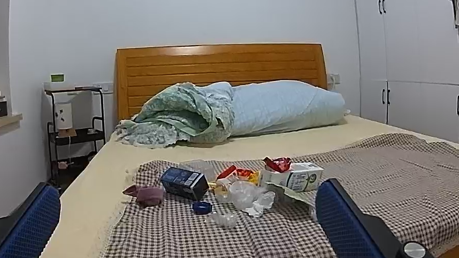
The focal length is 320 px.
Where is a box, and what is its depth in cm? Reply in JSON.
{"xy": [184, 182], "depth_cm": 86.5}
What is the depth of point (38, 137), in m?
2.110
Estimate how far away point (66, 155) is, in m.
2.197
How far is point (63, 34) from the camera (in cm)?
245.3
